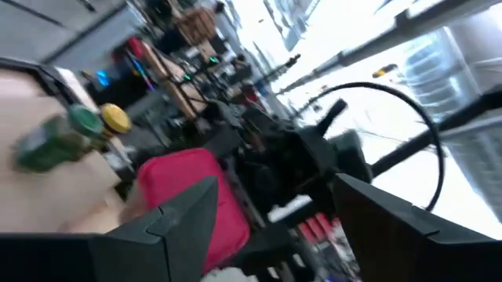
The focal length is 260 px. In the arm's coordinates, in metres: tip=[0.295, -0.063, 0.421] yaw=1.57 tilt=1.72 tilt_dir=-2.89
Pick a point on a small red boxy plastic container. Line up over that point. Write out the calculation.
Small red boxy plastic container: pixel (173, 171)
Where the gripper would land: below the image
Offset right in the image ≈ -0.030 m
Offset up in the image ≈ 0.041 m
Image right, in the arm's axes = (cos(yaw), sin(yaw)) = (cos(1.57), sin(1.57)) = (0.001, 1.000)
Image up, in the arm's axes = (-sin(yaw), cos(yaw)) = (-1.000, 0.001)
Move = offset right × image right + offset up × image up = -0.030 × (0.001, 1.000) + 0.041 × (-1.000, 0.001) = (-0.041, -0.030) m
Goal = tip + move = (0.295, -0.063) + (-0.041, -0.030) = (0.254, -0.093) m
Length of the move = √((-0.041)² + (-0.030)²) = 0.051 m
Lined up already (within 0.02 m)? 0.051 ≥ 0.02, so no
